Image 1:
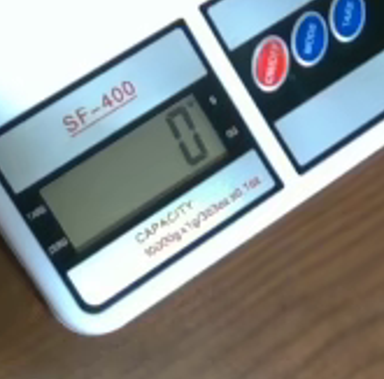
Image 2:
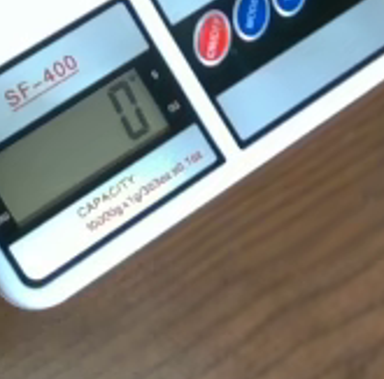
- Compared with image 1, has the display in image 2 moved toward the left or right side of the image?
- left
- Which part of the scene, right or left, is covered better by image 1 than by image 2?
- left
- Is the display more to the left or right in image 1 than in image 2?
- right
